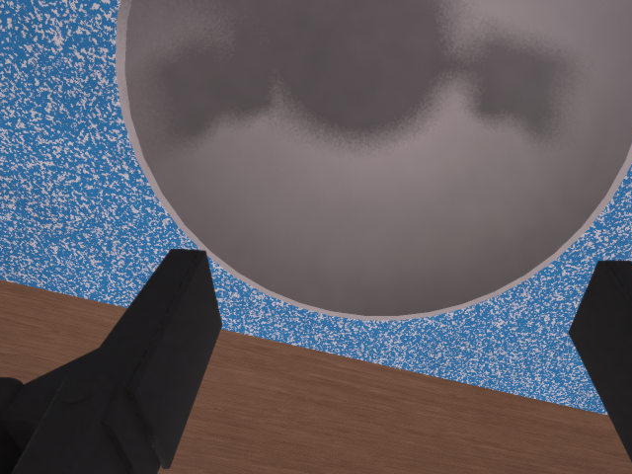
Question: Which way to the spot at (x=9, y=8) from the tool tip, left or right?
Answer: left

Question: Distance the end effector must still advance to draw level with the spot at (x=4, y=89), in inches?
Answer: 5.7 inches

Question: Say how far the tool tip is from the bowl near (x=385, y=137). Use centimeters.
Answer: 14.1 centimeters

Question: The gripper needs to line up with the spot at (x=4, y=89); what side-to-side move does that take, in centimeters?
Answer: 19.1 centimeters left

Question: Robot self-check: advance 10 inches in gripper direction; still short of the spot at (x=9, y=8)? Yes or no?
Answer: no

